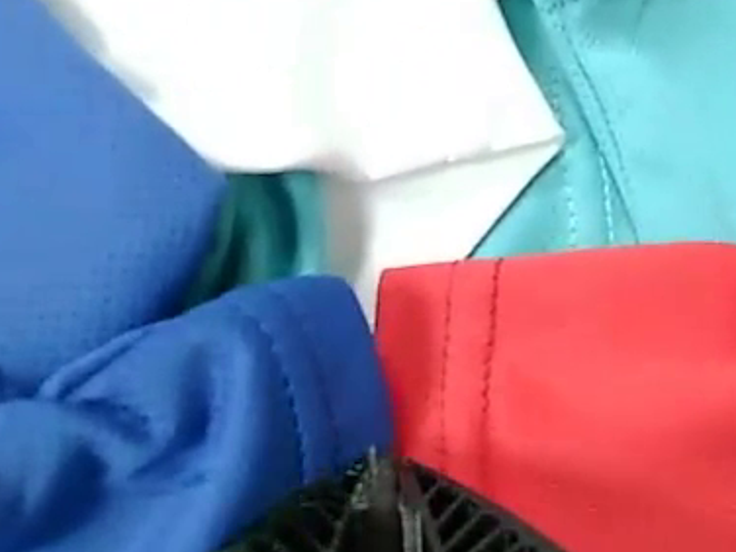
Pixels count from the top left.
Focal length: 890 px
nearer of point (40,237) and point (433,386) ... point (40,237)
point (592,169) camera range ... 145 millimetres
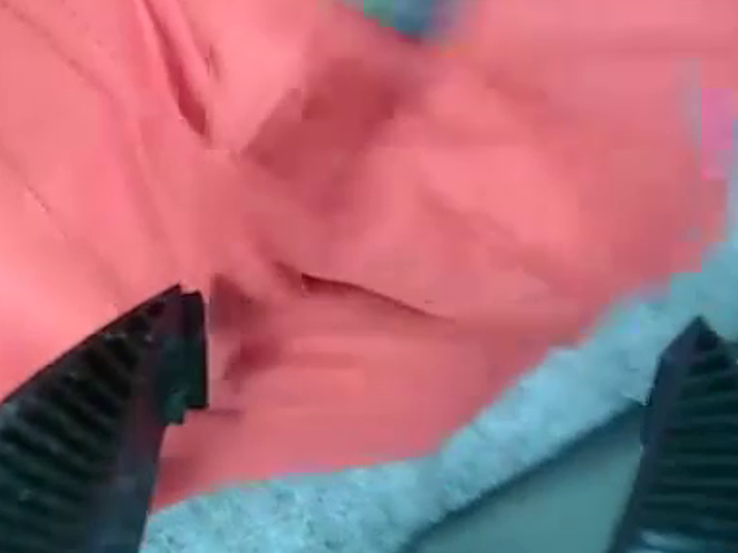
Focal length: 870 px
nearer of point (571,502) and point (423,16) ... point (423,16)
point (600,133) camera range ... 160 millimetres
